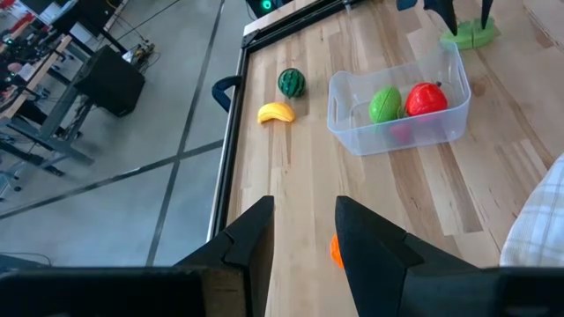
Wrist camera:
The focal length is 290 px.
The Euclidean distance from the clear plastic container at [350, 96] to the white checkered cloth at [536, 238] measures 13.5 in.
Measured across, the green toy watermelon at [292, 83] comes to 2.3 in.
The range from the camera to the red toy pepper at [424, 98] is 16.8 in.
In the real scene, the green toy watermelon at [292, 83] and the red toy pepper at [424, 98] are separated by 10.9 in, point to point.
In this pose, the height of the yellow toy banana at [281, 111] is 1.3 in.
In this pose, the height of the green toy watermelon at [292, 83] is 2.3 in.
